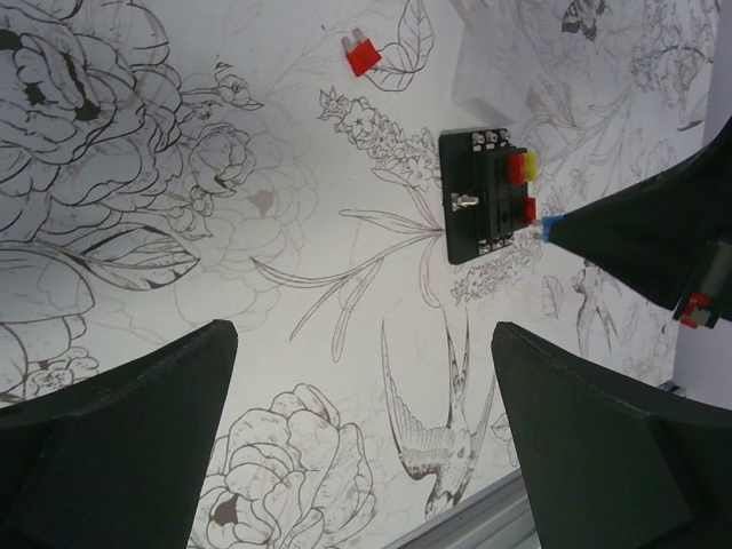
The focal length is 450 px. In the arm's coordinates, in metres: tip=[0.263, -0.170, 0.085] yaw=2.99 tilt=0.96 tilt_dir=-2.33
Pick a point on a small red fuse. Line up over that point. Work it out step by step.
Small red fuse: pixel (361, 56)
Spot straight below the gripper: (244, 295)
Gap right in the picture ≈ 0.068 m
Gap up in the picture ≈ 0.121 m
Picture right, in the arm's axes = (cos(yaw), sin(yaw)) = (cos(2.99), sin(2.99)) = (-0.989, 0.151)
Picture up, in the arm's axes = (-sin(yaw), cos(yaw)) = (-0.151, -0.989)
Move = gap right × picture right + gap up × picture up = 0.068 × (-0.989, 0.151) + 0.121 × (-0.151, -0.989) = (-0.086, -0.109) m
New position = tip + move = (0.263, -0.170) + (-0.086, -0.109) = (0.177, -0.279) m
Distance to move = √((-0.086)² + (-0.109)²) = 0.139 m
Already lined up (within 0.02 m)? 0.139 ≥ 0.02, so no
